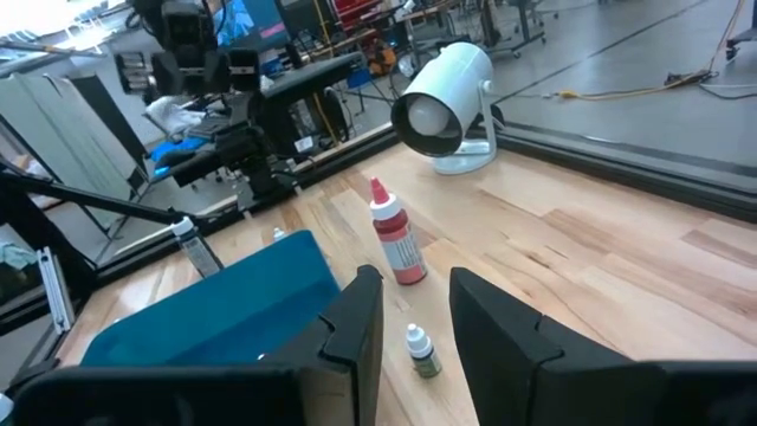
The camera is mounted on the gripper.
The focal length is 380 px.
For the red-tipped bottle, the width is 33 millimeters.
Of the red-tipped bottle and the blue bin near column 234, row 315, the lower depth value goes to the red-tipped bottle.
